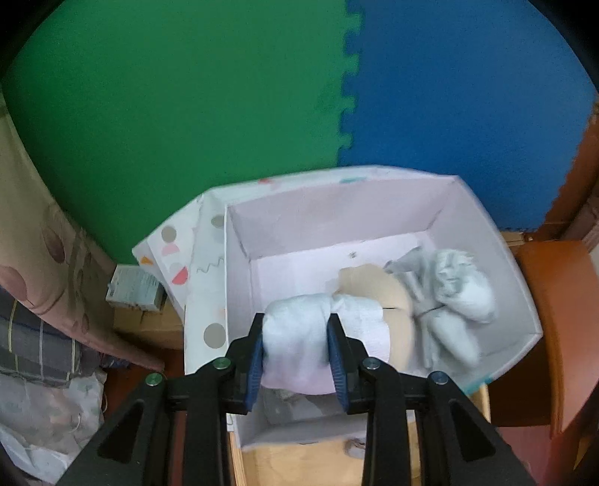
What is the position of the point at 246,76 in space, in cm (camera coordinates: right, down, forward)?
(-7.9, -28.6, 27.6)

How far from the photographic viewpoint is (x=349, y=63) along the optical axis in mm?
268

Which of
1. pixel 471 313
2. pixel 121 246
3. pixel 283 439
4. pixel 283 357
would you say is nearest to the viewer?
pixel 283 357

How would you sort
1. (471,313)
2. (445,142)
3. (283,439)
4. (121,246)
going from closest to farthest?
(283,439) → (471,313) → (445,142) → (121,246)

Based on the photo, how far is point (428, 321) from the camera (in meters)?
0.201

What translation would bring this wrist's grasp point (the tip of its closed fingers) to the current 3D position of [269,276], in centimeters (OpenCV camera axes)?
(-3.4, -0.9, 16.9)

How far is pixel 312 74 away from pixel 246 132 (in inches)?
6.12

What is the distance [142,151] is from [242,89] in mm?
219

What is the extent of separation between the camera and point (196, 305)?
26.8cm

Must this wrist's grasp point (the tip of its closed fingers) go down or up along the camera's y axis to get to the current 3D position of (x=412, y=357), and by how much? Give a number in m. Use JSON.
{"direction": "down", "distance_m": 0.081}

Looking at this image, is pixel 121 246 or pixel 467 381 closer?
pixel 467 381

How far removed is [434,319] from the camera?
0.640ft

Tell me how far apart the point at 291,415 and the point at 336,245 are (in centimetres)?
22.5

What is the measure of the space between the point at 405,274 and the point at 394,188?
107 millimetres

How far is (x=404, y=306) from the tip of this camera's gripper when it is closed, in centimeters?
11.5

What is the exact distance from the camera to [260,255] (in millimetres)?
311

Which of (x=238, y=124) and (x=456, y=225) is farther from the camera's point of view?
(x=238, y=124)

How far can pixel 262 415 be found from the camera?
0.185 metres

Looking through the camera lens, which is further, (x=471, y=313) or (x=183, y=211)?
(x=183, y=211)

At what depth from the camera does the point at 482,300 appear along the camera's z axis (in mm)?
176

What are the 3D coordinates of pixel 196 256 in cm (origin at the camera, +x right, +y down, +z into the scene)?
(-13.9, 0.0, 30.1)

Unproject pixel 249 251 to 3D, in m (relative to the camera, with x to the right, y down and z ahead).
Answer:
(-0.061, -0.006, 0.301)

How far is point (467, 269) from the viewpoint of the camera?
18.5 cm

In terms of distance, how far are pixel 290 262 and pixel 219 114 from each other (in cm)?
27.9

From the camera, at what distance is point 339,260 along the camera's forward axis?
0.306 metres

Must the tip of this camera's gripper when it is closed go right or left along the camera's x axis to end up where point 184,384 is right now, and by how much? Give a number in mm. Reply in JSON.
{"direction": "left", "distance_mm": 39}

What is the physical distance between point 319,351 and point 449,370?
7.85 inches
